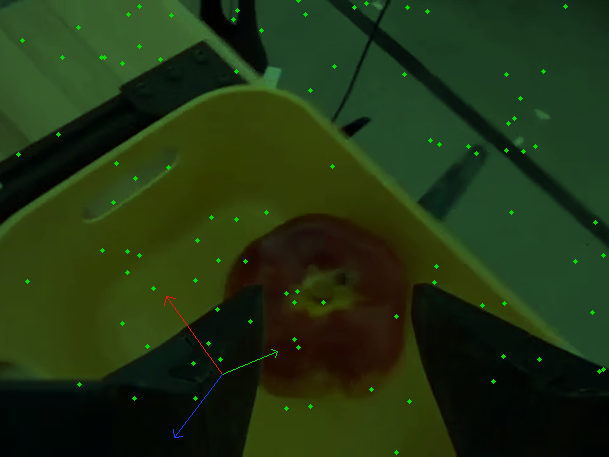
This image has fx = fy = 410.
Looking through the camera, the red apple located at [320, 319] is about 0.14 m away.
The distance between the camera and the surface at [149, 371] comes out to 0.06 m.
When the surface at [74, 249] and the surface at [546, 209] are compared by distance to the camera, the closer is the surface at [74, 249].
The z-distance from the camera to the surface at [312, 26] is 1.39 m.
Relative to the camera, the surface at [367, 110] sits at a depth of 1.30 m.
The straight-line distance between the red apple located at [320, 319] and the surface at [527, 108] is 1.56 m.
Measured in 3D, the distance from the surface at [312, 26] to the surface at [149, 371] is 1.51 m.
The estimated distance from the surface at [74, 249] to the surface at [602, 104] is 1.84 m.
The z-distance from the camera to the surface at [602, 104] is 1.49 m.
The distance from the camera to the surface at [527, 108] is 1.42 m.
